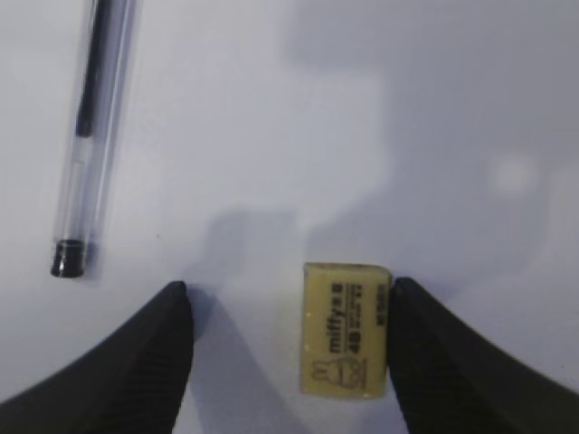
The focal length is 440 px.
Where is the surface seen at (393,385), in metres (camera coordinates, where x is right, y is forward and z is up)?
(0.026, 0.115, -0.048)

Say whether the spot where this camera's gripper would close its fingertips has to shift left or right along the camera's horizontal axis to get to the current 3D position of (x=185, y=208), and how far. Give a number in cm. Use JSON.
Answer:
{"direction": "left", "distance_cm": 2.9}

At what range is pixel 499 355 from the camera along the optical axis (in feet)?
0.264

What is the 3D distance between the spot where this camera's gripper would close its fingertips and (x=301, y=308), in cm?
0.9

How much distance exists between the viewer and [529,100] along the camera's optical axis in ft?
0.401

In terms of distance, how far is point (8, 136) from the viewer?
0.410ft

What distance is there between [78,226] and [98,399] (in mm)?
69

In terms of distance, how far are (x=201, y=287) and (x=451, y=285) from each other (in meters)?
0.071

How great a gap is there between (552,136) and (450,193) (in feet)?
0.104

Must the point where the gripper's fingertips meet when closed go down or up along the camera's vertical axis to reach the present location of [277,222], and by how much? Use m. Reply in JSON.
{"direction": "up", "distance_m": 0.019}

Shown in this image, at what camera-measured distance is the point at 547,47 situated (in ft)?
0.398

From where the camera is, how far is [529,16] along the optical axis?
0.121m

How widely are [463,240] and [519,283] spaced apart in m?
0.020

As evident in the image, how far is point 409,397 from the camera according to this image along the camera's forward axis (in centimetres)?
10.3

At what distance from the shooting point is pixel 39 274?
5.00 inches

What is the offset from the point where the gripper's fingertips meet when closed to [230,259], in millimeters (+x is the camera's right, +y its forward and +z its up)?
(-16, 5, 9)

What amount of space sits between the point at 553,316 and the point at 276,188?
8.6cm

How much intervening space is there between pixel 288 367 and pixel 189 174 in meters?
0.062

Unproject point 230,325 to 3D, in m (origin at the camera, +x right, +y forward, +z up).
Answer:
(-0.018, 0.127, -0.036)

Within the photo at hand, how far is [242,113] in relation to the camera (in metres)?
0.123

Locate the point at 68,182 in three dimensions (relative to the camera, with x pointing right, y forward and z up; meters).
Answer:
(-0.063, 0.125, 0.005)

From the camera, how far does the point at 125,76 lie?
0.405ft
